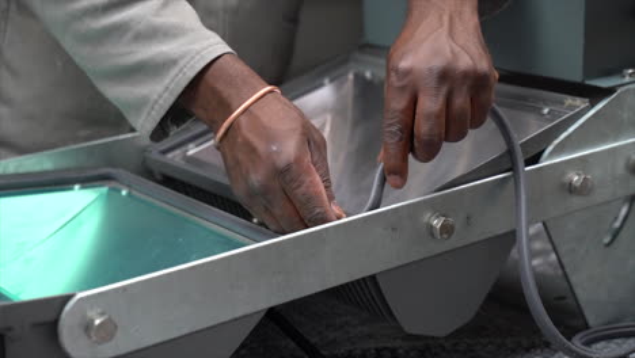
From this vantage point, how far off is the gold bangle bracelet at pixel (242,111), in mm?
1086 mm
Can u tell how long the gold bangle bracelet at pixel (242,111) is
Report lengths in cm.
6.5 cm
